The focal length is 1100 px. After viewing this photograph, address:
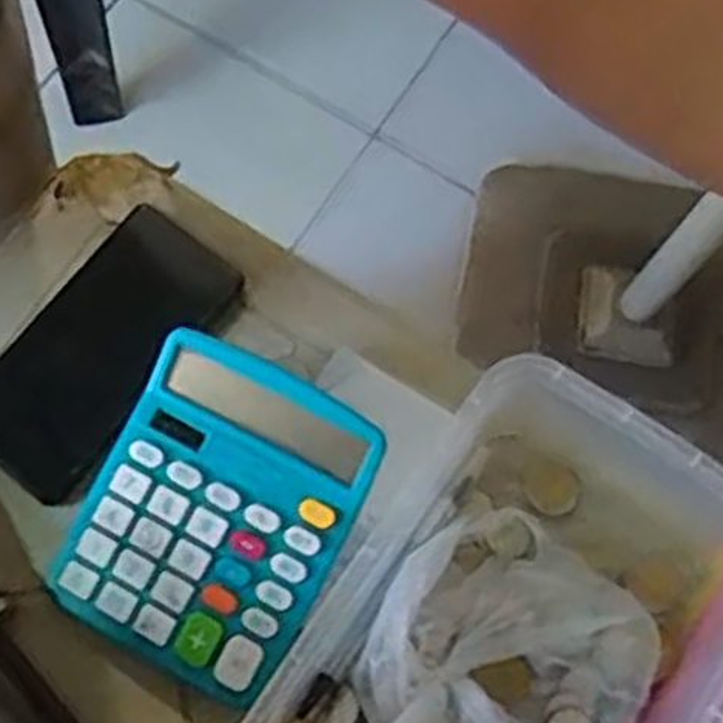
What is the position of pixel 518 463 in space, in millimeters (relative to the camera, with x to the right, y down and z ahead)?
(77, 50, 544)

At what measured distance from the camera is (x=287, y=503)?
511 mm

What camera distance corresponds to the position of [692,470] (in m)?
0.48

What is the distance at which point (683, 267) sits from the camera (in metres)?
1.22

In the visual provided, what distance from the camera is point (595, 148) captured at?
1261mm

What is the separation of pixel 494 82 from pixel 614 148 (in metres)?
0.18

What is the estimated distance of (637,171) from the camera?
4.050 feet

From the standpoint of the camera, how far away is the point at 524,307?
50.82 inches

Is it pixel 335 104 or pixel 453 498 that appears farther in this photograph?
pixel 335 104

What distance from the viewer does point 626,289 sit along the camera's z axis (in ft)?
4.04

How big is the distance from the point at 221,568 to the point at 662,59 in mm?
316

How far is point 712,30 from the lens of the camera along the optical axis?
279 mm

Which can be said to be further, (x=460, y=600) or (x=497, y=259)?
(x=497, y=259)

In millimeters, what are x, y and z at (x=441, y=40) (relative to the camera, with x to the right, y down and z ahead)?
(98, -394, 1345)

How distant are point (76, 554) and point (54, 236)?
0.574 feet

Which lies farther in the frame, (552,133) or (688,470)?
(552,133)

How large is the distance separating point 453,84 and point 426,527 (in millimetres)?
916

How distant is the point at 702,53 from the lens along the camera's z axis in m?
0.28

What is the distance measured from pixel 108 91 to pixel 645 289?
683mm

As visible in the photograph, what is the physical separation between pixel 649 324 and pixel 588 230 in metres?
0.13

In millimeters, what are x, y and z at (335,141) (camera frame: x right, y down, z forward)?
(-33, -277, 1370)
